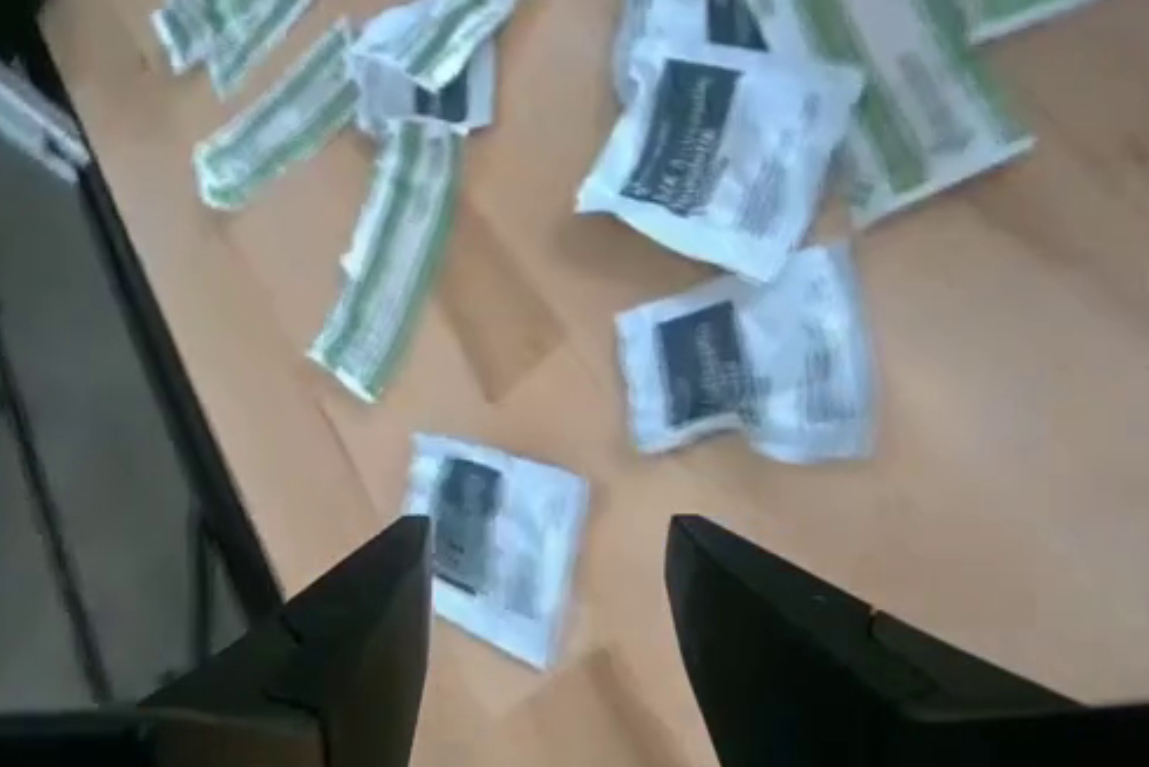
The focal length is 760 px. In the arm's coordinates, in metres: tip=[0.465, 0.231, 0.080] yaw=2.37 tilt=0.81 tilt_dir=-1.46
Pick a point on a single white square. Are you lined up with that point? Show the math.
Single white square: pixel (495, 547)
Where the gripper would land if lowered vertically: (755, 526)
Error right in the image ~ -0.068 m
Error up in the image ~ -0.008 m
Image right, in the arm's axes = (cos(yaw), sin(yaw)) = (cos(2.37), sin(2.37)) = (-0.717, 0.697)
Image up, in the arm's axes = (-sin(yaw), cos(yaw)) = (-0.697, -0.717)
Move = error right * image right + error up * image up = -0.068 * (-0.717, 0.697) + (-0.008) * (-0.697, -0.717) = (0.054, -0.042) m
New position = tip + move = (0.465, 0.231) + (0.054, -0.042) = (0.519, 0.189) m
Length of the move = sqrt(0.054**2 + (-0.042)**2) = 0.068 m
Lined up (within 0.02 m)? 0.068 >= 0.02, so no
